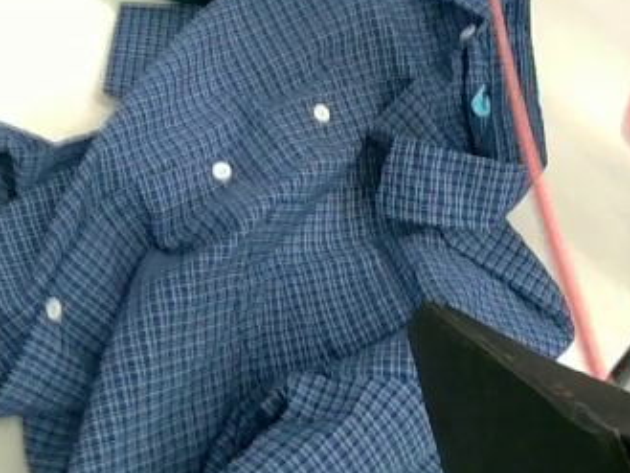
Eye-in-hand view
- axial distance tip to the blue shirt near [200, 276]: 17.6 centimeters.
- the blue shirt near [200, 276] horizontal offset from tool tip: 0.5 centimeters left.
